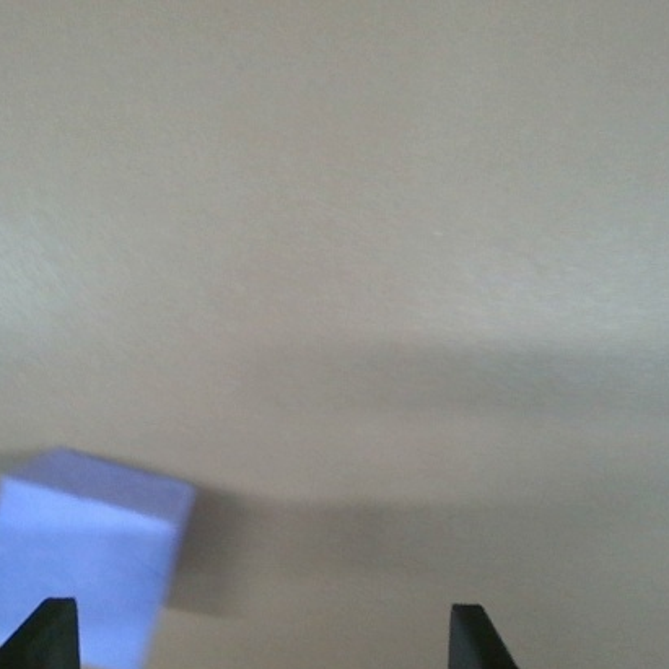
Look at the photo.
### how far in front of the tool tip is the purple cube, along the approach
approximately 2.3 inches

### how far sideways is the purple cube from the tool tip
left: 2.8 inches

